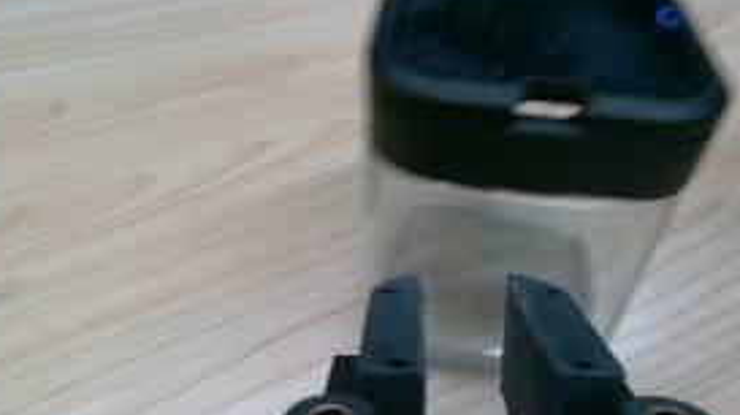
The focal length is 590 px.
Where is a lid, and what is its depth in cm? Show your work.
Pixel: (548, 90)
Edges: (372, 68), (723, 90)
Size in pixels = √((723 − 372)² + (90 − 68)²) = 352 px
Physical size ≈ 6.7 cm
Distance = focal length × physical size ÷ size in pixels = 590 × 6.7 ÷ 352 = 11.2 cm
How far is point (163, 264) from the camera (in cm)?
19.2
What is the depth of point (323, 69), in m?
0.284
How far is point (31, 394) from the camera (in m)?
0.157
